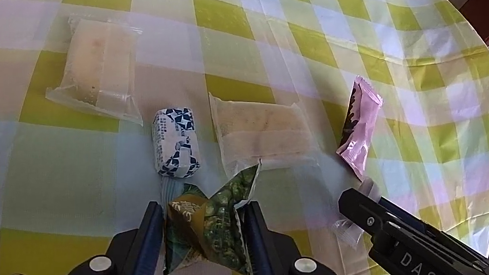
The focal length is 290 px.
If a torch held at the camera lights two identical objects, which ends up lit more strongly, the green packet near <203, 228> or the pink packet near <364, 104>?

The green packet.

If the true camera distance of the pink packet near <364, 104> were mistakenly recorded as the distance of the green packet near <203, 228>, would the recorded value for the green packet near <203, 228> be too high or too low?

Too high.

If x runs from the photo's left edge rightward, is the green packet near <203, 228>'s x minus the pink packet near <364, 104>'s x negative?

Yes.

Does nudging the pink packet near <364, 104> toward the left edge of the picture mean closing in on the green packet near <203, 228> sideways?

Yes.

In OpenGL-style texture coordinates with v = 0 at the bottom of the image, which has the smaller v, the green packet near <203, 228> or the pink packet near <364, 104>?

The green packet.

